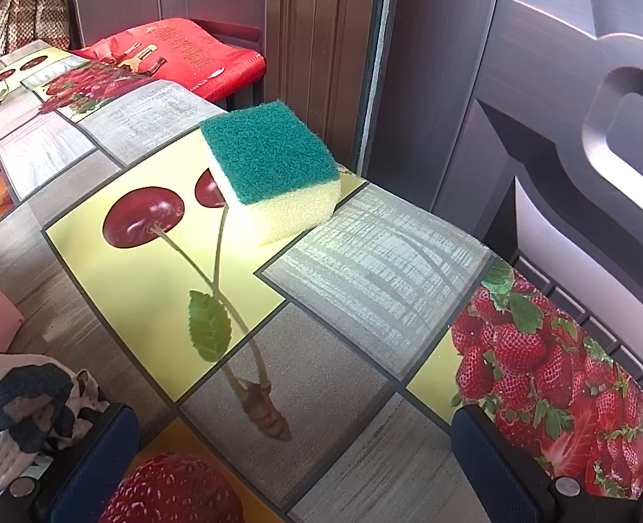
Could you estimate how far the point at 546,394 is from the camera?
A: 11.4 cm
B: 2.7 cm
C: 23.3 cm
D: 5.5 cm

A

Now find how far the point at 397,369 is from the point at 388,265.
A: 1.0 cm
B: 4.2 cm
C: 1.6 cm
D: 2.6 cm

B

Under 7 cm from the camera, the point at 350,265?
A: Yes
B: No

B

Please estimate how far the point at 546,394 lies from the point at 587,254.
A: 17.9 cm
B: 30.5 cm

B

Which is farther away in this picture, the point at 344,56 or the point at 587,254?
A: the point at 344,56
B: the point at 587,254

B

Which would the camera see as farther away: the point at 355,248 or the point at 397,369?
A: the point at 397,369
B: the point at 355,248

B

What's the distance to the point at 388,265 from the camera position?
A: 7.0 cm
B: 3.4 cm
C: 14.3 cm

C

What is the Euclidean distance between the point at 355,248 and the point at 350,265 in centimetres?

0.9 cm

